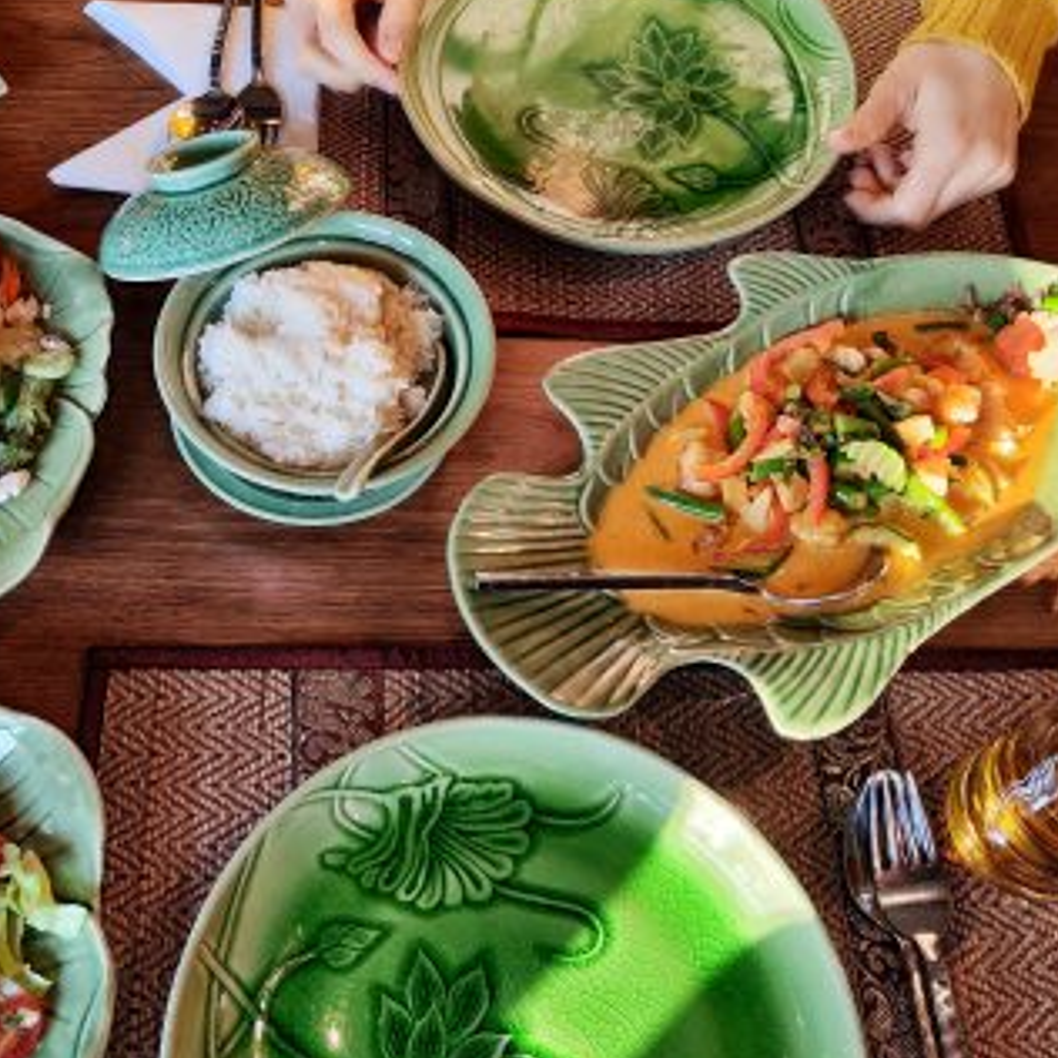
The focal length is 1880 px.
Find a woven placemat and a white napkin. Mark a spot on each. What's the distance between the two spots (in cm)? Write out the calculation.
Woven placemat: at (597, 276), depth ≈ 105.2 cm
White napkin: at (189, 78), depth ≈ 109.5 cm
Offset in the image plane ≈ 26.2 cm
Depth offset = 109.5 - 105.2 = 4.3 cm
Distance = √(offset in the image plane² + depth offset²) = √(26.2² + 4.3²) = 26.6 cm
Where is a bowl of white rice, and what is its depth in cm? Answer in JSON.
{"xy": [329, 359], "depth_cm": 94.7}
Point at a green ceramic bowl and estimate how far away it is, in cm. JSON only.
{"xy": [654, 396], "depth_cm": 95.9}
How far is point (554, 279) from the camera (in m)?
1.049
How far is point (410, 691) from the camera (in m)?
0.911
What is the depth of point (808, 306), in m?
1.004
